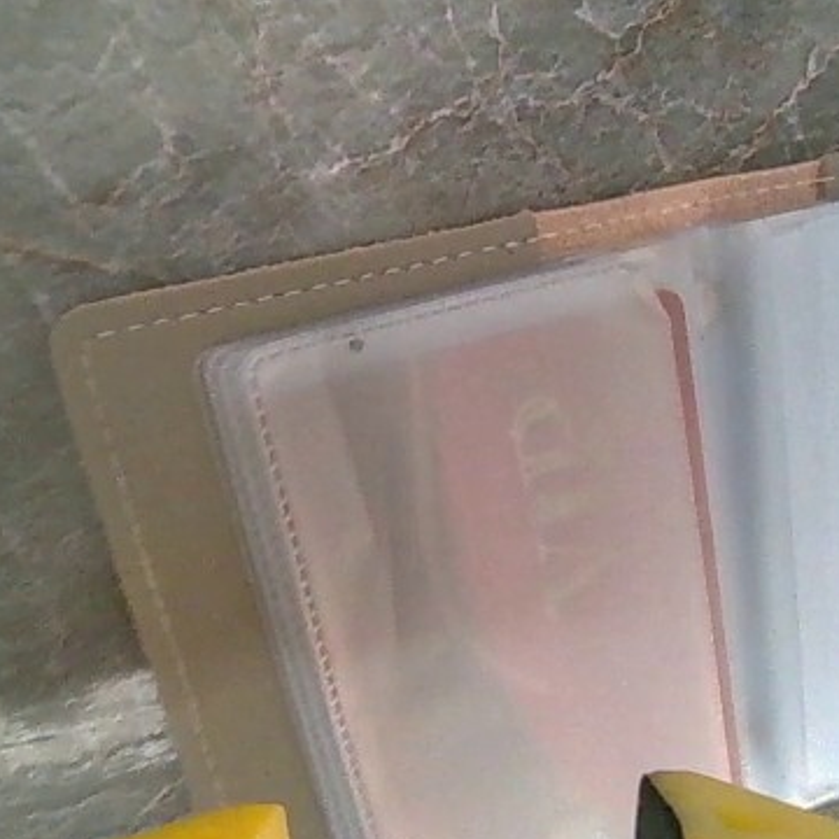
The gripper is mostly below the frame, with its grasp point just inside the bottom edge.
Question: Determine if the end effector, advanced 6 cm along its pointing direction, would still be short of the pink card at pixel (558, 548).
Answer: no

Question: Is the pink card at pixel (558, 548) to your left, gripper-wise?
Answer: no

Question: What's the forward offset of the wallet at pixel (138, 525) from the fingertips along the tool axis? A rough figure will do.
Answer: 3 cm

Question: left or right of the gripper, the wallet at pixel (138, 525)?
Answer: left

